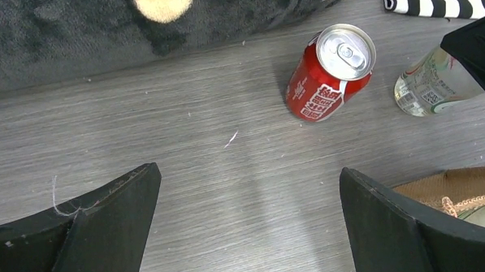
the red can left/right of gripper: right
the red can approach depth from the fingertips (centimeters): 13.3
